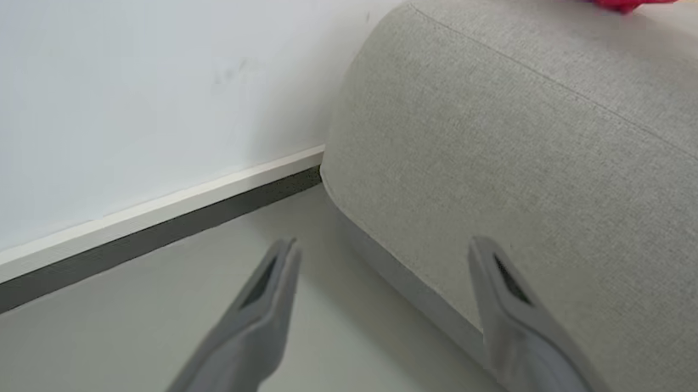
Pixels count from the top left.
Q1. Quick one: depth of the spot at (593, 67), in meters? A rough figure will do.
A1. ~0.30 meters

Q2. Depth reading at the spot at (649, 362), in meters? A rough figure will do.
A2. ~0.27 meters

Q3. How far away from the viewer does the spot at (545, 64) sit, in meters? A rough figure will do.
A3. ~0.31 meters

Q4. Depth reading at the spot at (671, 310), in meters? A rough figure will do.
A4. ~0.25 meters

